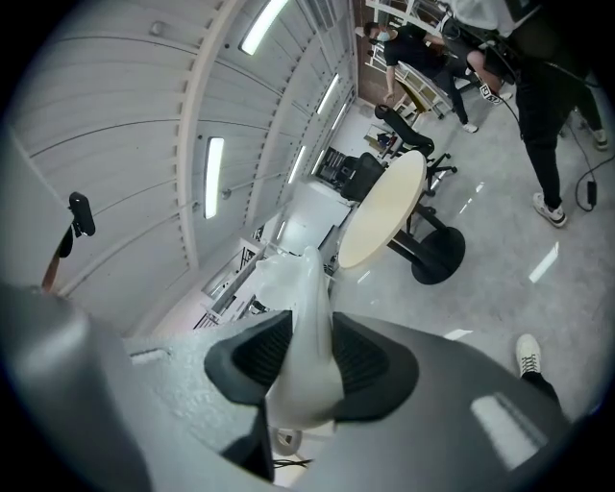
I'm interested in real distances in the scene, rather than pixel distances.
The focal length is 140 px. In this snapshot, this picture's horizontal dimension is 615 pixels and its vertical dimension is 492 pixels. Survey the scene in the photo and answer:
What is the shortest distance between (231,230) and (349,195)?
2.781 meters

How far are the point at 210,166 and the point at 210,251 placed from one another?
6.382 feet

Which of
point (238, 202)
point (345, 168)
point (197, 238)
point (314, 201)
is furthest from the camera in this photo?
point (314, 201)

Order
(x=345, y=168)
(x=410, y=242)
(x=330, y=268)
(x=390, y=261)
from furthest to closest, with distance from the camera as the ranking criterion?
(x=330, y=268) → (x=390, y=261) → (x=345, y=168) → (x=410, y=242)

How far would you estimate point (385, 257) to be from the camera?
166.3 centimetres

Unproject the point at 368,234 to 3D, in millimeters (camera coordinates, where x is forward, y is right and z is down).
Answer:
(761, 308, -36)

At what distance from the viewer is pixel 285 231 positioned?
5293 mm

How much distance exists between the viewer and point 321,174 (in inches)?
189.93

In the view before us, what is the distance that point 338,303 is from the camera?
2206 millimetres

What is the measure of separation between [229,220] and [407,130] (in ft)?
10.587

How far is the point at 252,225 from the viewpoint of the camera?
3655 millimetres

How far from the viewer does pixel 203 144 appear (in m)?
1.291

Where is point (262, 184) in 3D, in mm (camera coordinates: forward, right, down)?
(2986, -1071, -1261)

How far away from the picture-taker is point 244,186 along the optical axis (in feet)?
8.685

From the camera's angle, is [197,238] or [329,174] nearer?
[197,238]

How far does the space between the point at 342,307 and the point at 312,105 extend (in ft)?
14.959

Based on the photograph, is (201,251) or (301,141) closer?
(201,251)

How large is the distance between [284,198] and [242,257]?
4.217m

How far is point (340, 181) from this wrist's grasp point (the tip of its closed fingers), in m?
1.349

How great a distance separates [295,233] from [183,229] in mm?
3841

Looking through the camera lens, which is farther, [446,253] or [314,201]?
[314,201]

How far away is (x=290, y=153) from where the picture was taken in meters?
3.648

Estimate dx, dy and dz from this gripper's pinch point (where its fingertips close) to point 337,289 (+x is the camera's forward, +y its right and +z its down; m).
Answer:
(2.456, 0.481, 0.826)

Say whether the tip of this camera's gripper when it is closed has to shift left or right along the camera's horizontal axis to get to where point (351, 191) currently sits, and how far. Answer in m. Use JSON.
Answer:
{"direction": "right", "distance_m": 0.367}

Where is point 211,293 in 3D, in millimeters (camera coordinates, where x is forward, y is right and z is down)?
(6488, -5185, 2706)

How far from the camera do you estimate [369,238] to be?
0.714 m

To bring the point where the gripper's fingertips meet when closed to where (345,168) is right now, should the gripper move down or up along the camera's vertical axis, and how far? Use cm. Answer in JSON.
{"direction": "up", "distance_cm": 68.8}
